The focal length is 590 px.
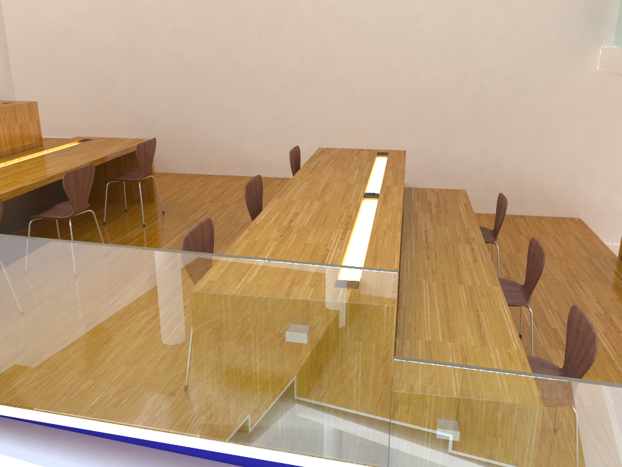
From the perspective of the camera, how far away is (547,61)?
5.96 m

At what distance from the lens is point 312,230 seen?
2.88m

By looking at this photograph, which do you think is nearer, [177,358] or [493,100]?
[177,358]

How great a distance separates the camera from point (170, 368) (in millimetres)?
2245

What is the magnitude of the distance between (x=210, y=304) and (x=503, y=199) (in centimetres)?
301

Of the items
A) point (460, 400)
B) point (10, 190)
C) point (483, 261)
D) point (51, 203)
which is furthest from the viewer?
point (51, 203)

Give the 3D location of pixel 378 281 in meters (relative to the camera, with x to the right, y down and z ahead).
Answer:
(0.22, 0.16, 1.93)

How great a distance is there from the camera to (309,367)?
2.10m

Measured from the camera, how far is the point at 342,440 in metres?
2.16

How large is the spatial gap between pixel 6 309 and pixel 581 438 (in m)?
2.18

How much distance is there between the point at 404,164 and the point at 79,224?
2764 mm

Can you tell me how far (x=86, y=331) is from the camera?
229 cm

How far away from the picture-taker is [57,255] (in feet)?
7.26

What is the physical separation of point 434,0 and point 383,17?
539 mm

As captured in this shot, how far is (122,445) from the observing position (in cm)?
267

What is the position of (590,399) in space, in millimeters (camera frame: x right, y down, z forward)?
(898, 532, 1879)

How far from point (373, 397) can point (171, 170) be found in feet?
17.8

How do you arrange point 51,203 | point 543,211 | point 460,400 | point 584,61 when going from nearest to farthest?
point 460,400
point 51,203
point 584,61
point 543,211

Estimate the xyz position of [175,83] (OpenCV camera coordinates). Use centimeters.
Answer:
(-153, -169, 665)

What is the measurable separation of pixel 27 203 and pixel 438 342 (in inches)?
153

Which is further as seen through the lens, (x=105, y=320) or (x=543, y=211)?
(x=543, y=211)

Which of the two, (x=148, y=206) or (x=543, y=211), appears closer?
(x=148, y=206)

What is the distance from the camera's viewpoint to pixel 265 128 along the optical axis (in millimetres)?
6643
